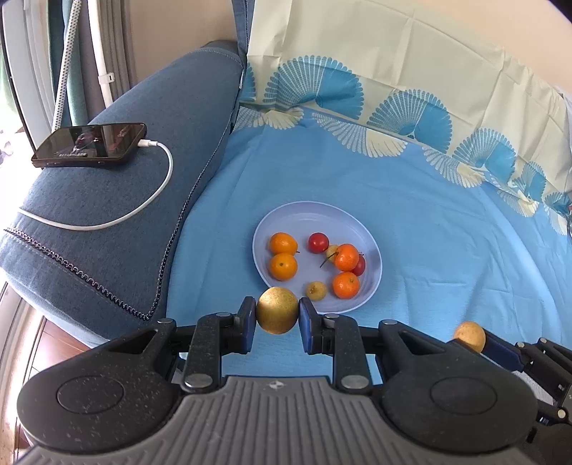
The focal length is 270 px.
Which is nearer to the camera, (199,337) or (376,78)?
(199,337)

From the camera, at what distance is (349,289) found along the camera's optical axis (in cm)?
34.0

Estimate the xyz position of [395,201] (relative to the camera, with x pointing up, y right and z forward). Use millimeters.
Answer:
(78, 239, 503)

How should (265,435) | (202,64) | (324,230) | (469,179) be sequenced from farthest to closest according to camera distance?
1. (469,179)
2. (202,64)
3. (324,230)
4. (265,435)

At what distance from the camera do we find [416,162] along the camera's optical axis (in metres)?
0.595

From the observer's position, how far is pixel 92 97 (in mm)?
558

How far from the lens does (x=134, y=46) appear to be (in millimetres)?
659

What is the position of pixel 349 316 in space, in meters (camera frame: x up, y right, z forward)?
(-0.104, 0.097, 0.343)

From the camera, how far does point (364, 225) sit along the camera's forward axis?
453mm

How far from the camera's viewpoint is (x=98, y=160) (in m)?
0.226

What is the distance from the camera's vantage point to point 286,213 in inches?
16.34

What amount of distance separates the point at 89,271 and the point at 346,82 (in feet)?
2.126

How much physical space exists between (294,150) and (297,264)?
0.956ft

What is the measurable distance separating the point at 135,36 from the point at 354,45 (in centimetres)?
74.0

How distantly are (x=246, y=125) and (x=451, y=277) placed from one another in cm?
54.5

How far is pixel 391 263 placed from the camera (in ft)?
1.338

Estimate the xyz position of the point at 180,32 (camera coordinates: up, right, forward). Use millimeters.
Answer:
(682, -325, 636)

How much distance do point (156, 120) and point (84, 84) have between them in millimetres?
529

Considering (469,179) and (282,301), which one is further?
(469,179)

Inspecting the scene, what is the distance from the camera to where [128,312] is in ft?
0.748

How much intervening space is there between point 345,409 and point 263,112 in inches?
26.33

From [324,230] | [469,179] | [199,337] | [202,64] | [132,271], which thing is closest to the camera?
[199,337]

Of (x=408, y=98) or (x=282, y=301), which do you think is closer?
(x=282, y=301)
